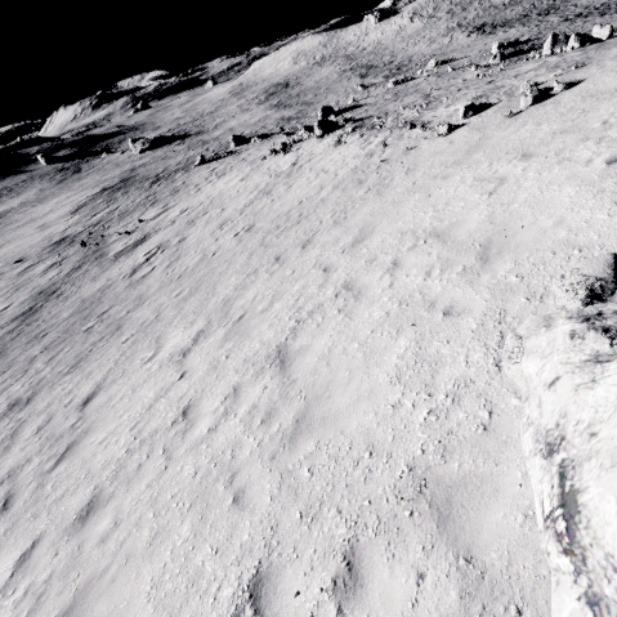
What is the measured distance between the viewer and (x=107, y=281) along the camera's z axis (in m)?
18.6

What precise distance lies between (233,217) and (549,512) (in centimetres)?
1760

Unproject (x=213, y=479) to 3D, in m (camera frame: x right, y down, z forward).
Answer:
(-1.45, 2.59, 6.35)

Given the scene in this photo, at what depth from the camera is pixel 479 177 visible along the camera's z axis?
9789mm

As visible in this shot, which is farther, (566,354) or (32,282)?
(32,282)

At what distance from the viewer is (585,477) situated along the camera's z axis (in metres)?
3.22

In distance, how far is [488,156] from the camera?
10.6m

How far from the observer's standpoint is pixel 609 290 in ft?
16.7

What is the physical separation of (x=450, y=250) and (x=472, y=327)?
244 cm

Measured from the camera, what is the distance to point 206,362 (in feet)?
30.7

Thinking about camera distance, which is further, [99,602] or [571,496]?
[99,602]

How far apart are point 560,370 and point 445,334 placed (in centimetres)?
219

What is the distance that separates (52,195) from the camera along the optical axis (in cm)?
5762

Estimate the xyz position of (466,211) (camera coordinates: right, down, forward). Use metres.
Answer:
(3.41, -2.10, 8.80)

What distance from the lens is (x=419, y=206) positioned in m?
10.4

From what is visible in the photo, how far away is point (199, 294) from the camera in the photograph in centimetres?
1310

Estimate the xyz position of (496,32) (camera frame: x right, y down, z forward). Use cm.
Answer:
(2744, -4036, 5890)

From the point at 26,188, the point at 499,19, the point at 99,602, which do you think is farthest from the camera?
the point at 26,188

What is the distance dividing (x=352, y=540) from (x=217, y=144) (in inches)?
2139

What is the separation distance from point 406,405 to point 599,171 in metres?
5.58

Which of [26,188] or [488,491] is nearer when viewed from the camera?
[488,491]

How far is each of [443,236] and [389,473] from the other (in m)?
5.30

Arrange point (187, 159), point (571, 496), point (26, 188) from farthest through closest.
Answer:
point (26, 188), point (187, 159), point (571, 496)
